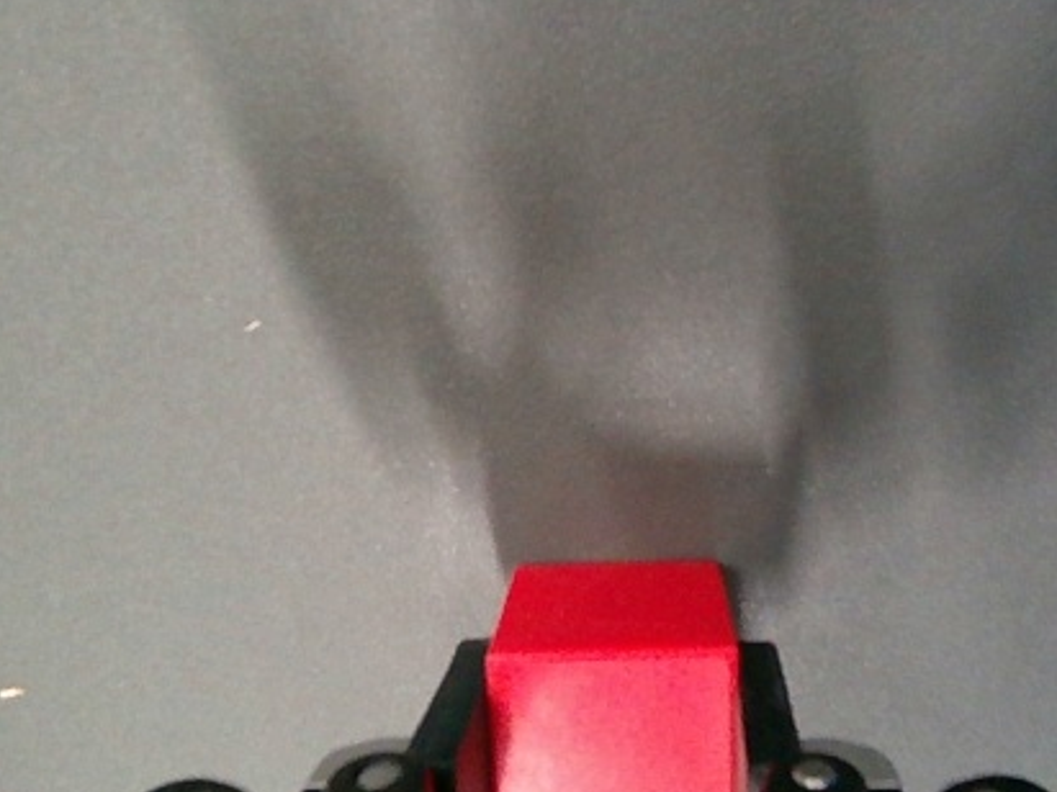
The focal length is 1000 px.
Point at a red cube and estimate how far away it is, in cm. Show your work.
Pixel: (613, 667)
Edge pixels: (491, 725), (740, 715)
Span in pixels = sqrt((740 - 491)^2 + (725 - 715)^2) = 249 px
Physical span ≈ 3.5 cm
Depth = focal length * physical span / span in pixels = 1000 * 3.5 / 249 = 14.1 cm
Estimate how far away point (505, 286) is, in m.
0.146
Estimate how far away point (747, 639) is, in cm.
16.9
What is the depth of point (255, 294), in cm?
14.7
